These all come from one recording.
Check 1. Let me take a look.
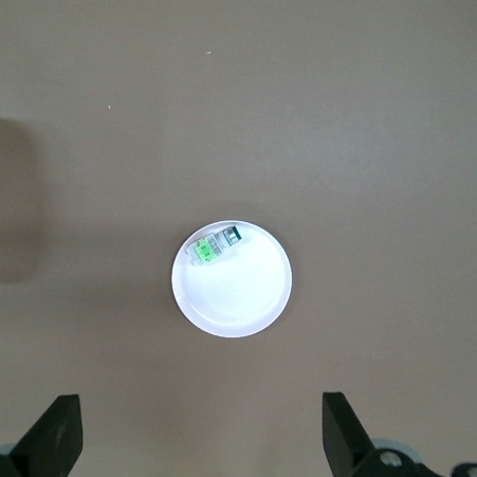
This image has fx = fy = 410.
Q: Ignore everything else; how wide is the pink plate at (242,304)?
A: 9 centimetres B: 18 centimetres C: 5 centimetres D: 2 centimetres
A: B
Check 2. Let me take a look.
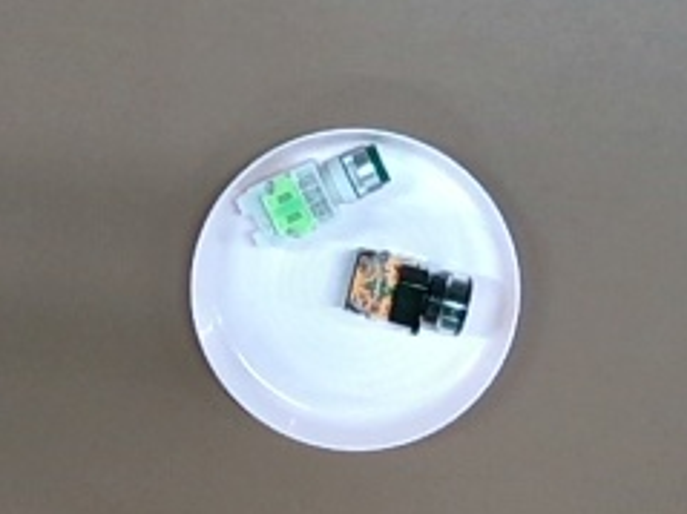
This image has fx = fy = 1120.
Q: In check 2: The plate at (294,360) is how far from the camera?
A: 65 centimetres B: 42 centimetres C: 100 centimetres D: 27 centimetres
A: A
